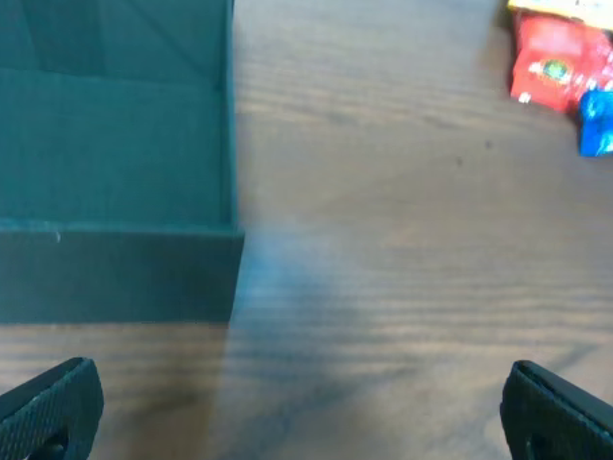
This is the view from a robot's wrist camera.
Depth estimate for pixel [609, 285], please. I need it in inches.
11.3 in
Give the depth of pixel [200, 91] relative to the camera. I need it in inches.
12.1 in
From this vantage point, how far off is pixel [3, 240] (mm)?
138 mm
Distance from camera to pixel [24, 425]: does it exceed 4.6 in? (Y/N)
N
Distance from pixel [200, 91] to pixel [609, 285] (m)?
0.304 m
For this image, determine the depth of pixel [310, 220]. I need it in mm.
263 mm
